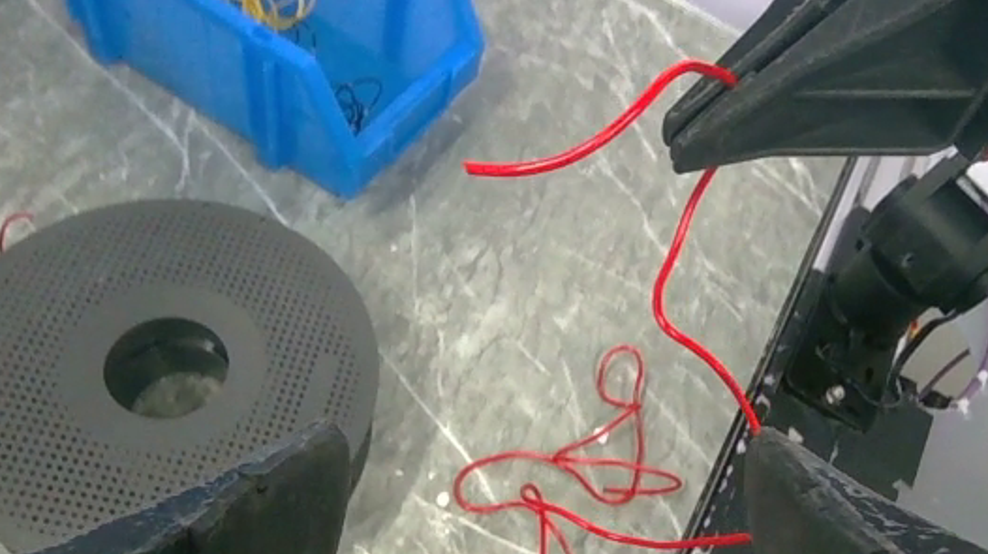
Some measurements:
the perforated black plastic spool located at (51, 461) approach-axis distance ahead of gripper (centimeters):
9.9
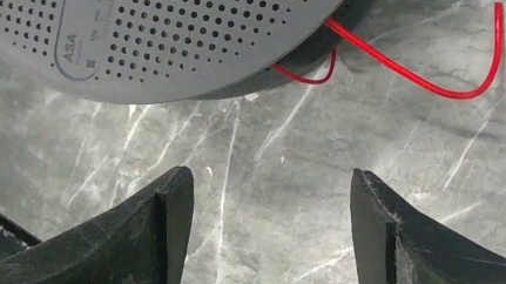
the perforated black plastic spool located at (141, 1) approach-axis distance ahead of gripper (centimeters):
6.5
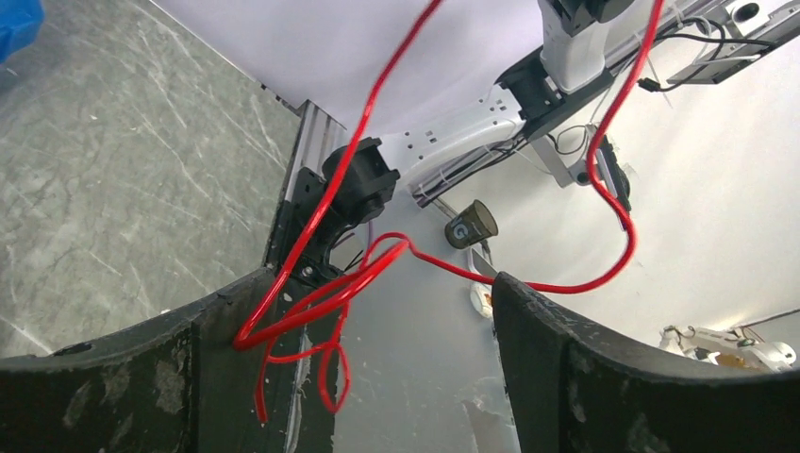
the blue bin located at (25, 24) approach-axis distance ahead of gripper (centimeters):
26.5
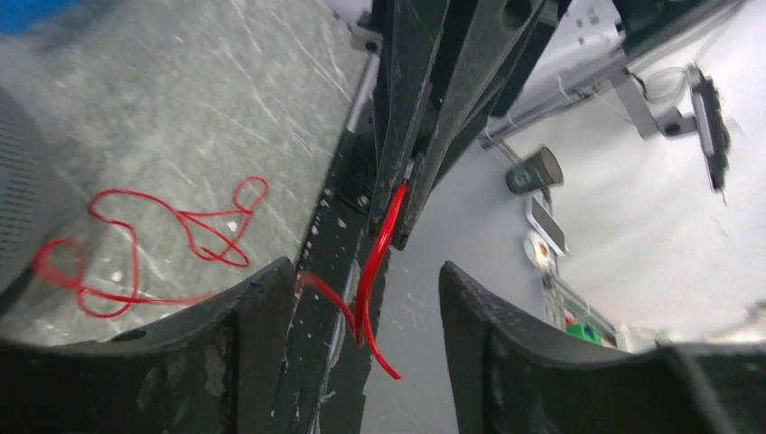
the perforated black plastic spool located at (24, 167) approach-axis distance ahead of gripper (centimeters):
8.8
